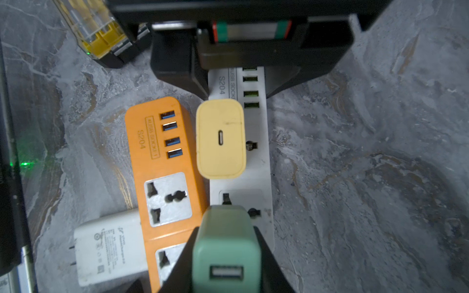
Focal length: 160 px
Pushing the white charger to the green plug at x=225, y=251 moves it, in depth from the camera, closer
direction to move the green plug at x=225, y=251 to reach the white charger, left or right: left
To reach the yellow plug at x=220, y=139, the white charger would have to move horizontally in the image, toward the right.
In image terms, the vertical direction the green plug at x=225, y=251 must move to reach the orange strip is up.
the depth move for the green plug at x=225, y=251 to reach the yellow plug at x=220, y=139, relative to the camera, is farther
